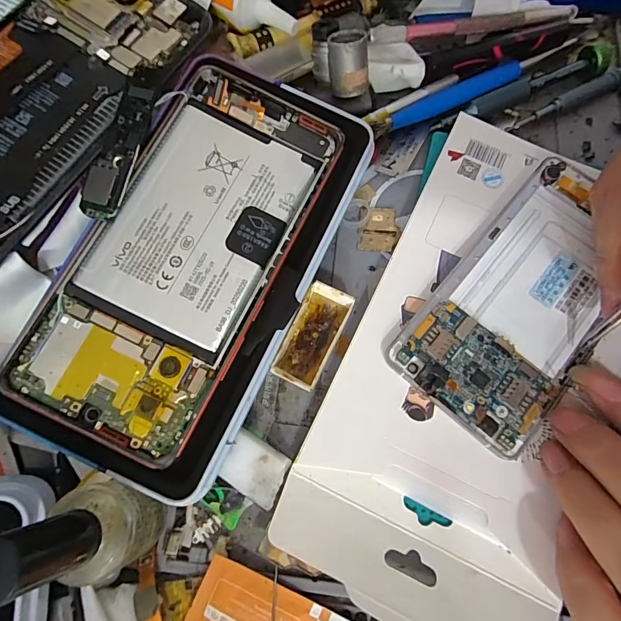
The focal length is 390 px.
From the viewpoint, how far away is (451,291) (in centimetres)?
18.3

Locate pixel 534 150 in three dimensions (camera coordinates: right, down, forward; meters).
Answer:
(0.121, -0.087, 0.209)

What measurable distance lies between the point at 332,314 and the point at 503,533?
0.12 metres

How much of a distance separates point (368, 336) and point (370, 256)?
4.6 cm

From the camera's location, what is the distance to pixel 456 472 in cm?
16.7

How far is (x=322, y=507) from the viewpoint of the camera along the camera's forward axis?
0.535ft

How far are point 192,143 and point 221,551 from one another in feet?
0.58

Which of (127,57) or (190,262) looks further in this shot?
(127,57)

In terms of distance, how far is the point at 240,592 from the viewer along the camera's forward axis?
159mm

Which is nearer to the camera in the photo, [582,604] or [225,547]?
[582,604]

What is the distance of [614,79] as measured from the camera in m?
0.22

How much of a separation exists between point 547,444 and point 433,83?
0.646ft

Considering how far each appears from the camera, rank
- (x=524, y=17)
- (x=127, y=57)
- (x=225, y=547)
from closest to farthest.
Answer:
(x=225, y=547), (x=127, y=57), (x=524, y=17)

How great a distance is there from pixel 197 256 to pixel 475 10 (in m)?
0.22

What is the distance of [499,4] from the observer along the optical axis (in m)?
0.22

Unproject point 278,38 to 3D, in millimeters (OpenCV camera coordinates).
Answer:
(-18, -152, 220)

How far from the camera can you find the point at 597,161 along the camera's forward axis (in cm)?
21.6

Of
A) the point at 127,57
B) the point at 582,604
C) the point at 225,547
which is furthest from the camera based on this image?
the point at 127,57

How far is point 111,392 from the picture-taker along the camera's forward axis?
0.501ft

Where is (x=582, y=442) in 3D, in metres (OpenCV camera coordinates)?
(0.105, 0.051, 0.147)

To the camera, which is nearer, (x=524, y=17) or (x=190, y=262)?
(x=190, y=262)

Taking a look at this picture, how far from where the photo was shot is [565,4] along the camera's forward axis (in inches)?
9.00

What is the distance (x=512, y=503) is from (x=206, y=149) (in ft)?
0.66
